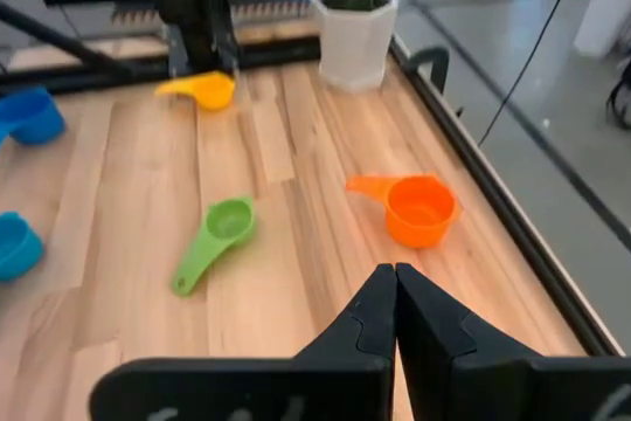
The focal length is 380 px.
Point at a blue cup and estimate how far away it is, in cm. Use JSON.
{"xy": [26, 115], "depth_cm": 58.3}
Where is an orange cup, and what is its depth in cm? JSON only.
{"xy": [417, 199], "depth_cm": 50.5}
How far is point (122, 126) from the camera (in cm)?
61.4
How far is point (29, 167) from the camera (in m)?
0.552
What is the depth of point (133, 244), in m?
0.475
